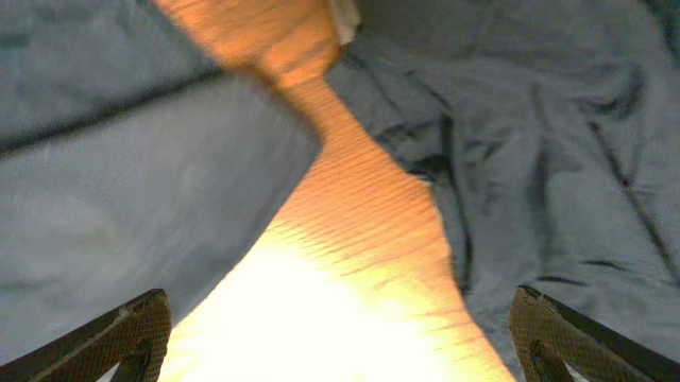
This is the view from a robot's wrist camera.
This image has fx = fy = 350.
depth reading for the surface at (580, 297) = 26.9 centimeters.
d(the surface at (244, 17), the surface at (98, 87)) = 12.8 centimeters.
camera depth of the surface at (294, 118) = 28.0 centimeters.
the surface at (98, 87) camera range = 26.9 centimeters.
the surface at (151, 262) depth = 28.5 centimeters.
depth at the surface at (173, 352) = 29.4 centimeters.
